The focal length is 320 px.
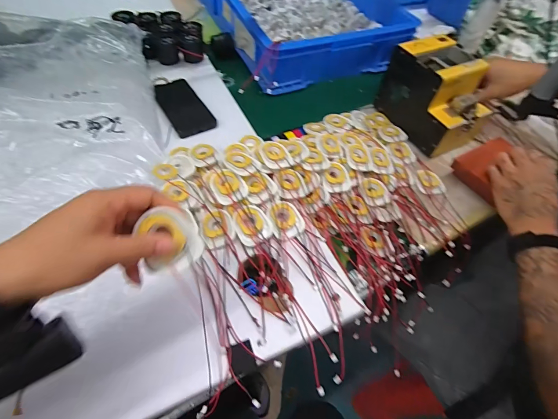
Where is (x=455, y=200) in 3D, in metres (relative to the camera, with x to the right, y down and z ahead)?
(0.318, -0.016, 0.573)

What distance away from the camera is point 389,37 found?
771 mm

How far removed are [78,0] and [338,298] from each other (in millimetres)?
1024

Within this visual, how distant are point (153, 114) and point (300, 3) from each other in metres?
0.665

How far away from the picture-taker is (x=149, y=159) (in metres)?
0.518

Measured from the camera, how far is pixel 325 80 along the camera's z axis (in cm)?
79.7

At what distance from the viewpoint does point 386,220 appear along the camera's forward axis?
0.518 metres

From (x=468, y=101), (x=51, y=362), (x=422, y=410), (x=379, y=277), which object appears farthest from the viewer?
(x=422, y=410)

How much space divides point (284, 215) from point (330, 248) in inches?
3.30

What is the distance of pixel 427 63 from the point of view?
24.47 inches

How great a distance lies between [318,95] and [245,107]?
0.669ft

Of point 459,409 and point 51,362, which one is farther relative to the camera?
point 459,409

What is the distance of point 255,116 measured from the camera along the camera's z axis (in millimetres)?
650

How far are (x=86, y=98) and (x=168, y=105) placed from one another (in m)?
0.145

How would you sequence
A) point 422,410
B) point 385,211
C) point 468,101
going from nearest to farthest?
1. point 385,211
2. point 468,101
3. point 422,410

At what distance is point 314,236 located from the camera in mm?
465

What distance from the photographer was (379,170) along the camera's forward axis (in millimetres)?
572

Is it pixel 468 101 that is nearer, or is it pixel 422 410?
pixel 468 101

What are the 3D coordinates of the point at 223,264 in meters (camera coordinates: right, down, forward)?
(-0.075, 0.074, 0.429)

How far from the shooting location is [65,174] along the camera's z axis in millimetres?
416

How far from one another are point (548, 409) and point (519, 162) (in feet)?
1.128

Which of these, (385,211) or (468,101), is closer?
(385,211)

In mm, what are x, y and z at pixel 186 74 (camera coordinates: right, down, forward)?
(-200, -293, 693)
